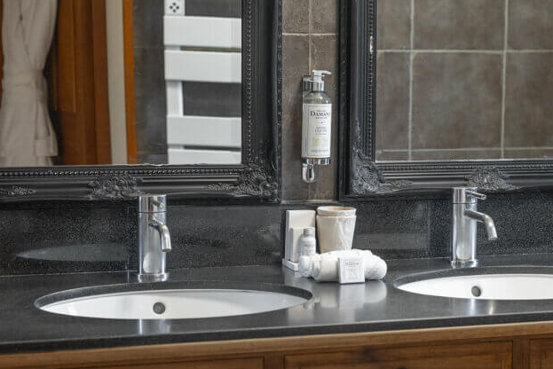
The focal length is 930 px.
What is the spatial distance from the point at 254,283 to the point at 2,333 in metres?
0.54

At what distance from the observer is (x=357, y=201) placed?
6.79ft

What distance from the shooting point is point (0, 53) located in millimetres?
1897

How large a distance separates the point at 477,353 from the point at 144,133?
2.73 feet

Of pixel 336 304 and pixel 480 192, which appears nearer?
pixel 336 304

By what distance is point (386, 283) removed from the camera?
6.12 feet

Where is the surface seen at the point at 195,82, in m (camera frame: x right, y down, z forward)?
(-0.17, -0.22, 1.98)

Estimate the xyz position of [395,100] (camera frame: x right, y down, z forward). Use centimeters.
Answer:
(27, -19, 206)

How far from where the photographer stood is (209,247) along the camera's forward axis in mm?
2013

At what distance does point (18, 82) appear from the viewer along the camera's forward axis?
191 cm

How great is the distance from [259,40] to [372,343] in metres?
0.75

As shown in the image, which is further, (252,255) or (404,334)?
(252,255)

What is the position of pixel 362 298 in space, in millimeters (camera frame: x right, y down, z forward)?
(160, 212, 1716)

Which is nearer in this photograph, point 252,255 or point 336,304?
point 336,304

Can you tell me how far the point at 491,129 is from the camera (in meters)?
2.11

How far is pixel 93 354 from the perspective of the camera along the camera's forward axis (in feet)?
4.76

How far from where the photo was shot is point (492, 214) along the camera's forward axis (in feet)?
7.02

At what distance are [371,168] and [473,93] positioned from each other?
0.99ft

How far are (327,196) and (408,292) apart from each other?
0.37 meters

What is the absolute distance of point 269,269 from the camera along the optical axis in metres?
2.00

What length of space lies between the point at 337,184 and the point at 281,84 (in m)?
0.25
